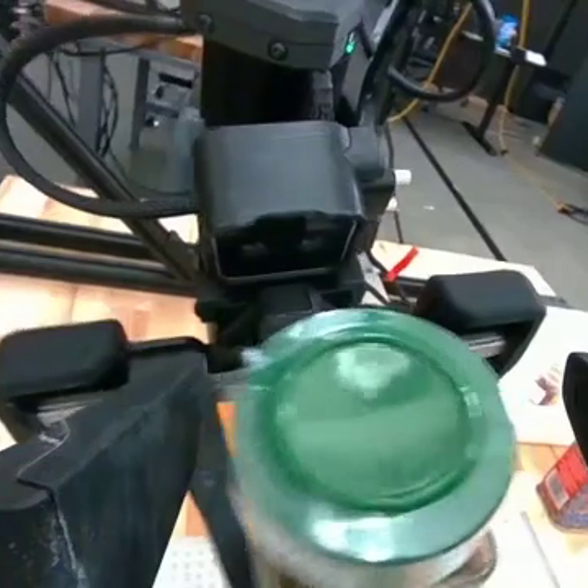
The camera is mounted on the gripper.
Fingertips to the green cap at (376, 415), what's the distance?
~22 mm
